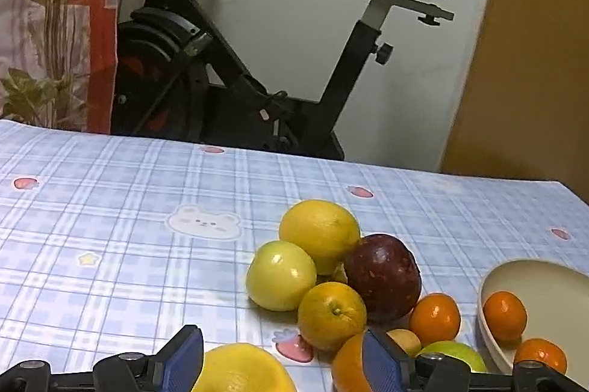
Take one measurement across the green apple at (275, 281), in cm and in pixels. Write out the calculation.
True size: about 4.6 cm
Edge pixels: (257, 304), (302, 248)
Apparent size = sqrt((302 - 257)^2 + (304 - 248)^2) = 72 px
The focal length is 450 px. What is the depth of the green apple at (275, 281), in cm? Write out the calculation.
Distance = focal length * true size / apparent size = 450 * 4.6 / 72 = 28.8 cm
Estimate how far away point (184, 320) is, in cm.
28.3
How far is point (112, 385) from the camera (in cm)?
8.7
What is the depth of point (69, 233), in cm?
33.8
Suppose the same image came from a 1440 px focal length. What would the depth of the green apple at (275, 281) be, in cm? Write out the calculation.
Distance = focal length * true size / apparent size = 1440 * 4.6 / 72 = 92.0 cm
